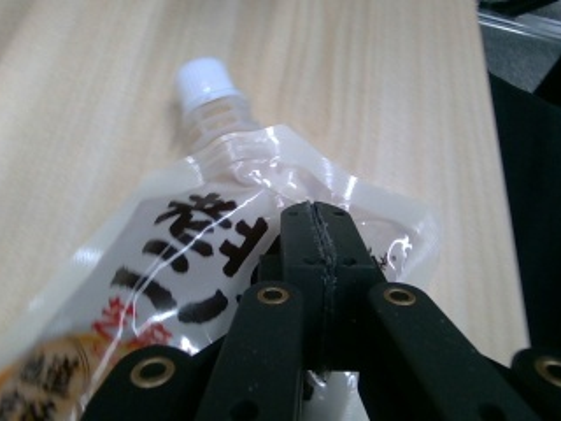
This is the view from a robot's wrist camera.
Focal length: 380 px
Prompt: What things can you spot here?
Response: A spouted pouch with a white cap, a black gripper, a light wooden table, and some grey floor.

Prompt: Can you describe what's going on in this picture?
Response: A black gripper with brass-coloured ringed joints reaches over a shiny plastic pouch with a white-capped spout. The pouch has bold black Japanese-style lettering and some red writing, and it lies on a pale wood-grain table. A dark area and a bit of grey floor show beyond the table's right edge.

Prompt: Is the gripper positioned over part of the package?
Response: Yes, it covers part of it.

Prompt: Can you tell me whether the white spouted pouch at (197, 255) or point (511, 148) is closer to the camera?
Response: The white spouted pouch at (197, 255).

